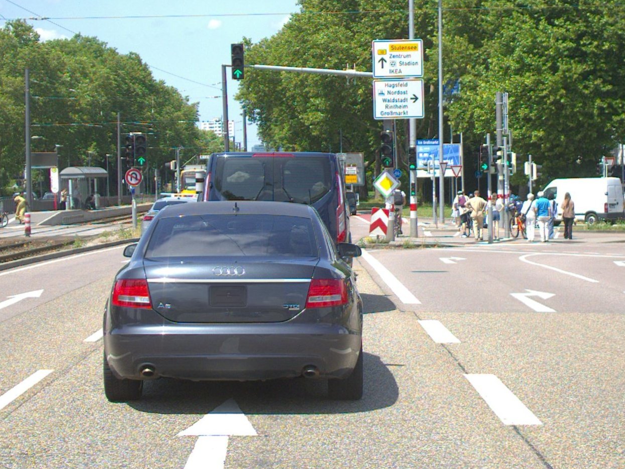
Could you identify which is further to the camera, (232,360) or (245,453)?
(232,360)

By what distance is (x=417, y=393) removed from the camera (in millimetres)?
13008

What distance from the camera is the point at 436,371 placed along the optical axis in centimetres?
1454

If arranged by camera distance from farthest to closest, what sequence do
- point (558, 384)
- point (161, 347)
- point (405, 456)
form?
point (558, 384) > point (161, 347) > point (405, 456)

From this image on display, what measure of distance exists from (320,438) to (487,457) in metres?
1.21

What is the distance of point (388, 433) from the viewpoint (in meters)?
11.0

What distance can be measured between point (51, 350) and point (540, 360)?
460 centimetres

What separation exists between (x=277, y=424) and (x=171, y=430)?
28.4 inches

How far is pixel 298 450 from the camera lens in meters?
10.2

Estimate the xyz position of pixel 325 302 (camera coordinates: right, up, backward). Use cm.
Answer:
(9, -45, -1147)

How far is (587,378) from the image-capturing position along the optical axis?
1414 centimetres

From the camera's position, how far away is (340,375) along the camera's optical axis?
38.0 feet

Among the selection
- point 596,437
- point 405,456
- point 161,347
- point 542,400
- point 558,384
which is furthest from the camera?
point 558,384

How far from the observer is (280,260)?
1154 cm

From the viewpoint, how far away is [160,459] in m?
9.81

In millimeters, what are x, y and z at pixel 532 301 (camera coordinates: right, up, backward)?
(3043, -918, -23818)

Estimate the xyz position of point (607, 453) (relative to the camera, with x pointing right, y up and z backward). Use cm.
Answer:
(173, -127, -1010)

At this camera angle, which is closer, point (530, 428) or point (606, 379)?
point (530, 428)

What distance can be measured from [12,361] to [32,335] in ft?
9.51

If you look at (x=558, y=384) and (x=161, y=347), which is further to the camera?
(x=558, y=384)

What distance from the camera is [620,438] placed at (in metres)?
10.7

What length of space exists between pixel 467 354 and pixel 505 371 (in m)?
1.41

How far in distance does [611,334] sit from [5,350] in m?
6.45
